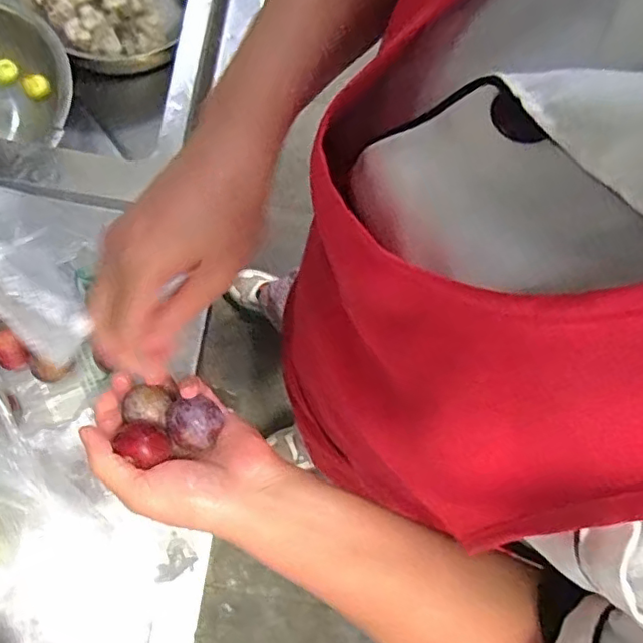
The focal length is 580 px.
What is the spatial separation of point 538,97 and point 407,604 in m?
0.238

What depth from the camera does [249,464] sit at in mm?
331

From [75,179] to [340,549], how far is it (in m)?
0.438

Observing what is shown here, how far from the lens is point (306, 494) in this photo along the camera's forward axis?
1.062 ft

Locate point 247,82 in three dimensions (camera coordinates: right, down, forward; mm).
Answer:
(-41, -121, 309)

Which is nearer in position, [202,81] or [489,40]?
[489,40]

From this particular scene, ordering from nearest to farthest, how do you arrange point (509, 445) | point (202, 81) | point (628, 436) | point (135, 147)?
point (628, 436) < point (509, 445) < point (202, 81) < point (135, 147)

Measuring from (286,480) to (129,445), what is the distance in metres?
0.097

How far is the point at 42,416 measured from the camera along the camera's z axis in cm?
46.6

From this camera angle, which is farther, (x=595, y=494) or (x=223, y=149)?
(x=223, y=149)

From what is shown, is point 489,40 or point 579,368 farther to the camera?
point 489,40

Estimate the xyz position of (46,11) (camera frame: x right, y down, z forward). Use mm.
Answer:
(-415, -460, 864)

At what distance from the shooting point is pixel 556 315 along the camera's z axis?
160 mm

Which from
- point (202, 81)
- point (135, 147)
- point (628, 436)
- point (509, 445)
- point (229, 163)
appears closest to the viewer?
point (628, 436)

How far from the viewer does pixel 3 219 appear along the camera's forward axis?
329 mm

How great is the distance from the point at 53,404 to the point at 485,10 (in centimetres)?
41.4

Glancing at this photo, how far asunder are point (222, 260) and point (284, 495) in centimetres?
13.6

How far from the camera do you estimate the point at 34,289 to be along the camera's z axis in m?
0.291

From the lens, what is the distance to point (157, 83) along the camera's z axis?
93.3 cm

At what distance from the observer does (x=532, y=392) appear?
178 mm

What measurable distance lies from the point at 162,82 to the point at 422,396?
865 millimetres

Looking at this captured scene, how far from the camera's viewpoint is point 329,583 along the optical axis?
0.305 m

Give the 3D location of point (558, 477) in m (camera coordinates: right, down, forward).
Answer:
(0.069, 0.048, 0.180)
